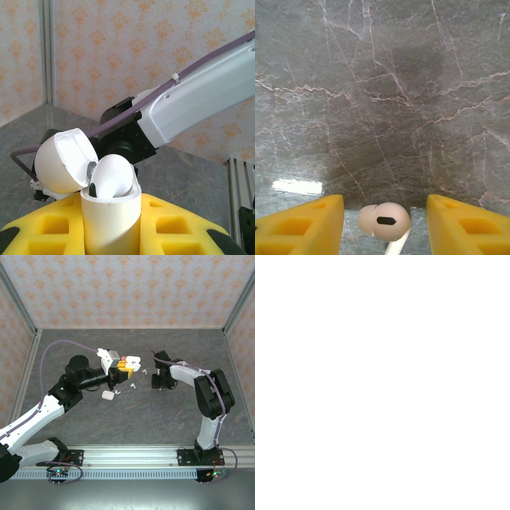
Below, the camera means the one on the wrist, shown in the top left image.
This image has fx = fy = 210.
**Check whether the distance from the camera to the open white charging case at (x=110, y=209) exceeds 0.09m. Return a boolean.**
False

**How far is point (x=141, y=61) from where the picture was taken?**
Around 0.676m

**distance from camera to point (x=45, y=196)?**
Around 0.351m

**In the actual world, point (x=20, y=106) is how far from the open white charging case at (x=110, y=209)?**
Around 0.790m

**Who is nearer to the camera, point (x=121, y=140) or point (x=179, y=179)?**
Point (x=121, y=140)

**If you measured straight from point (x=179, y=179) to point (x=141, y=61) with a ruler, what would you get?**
Around 0.377m

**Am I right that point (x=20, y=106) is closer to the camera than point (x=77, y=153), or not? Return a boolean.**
False

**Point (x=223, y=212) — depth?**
Around 0.518m

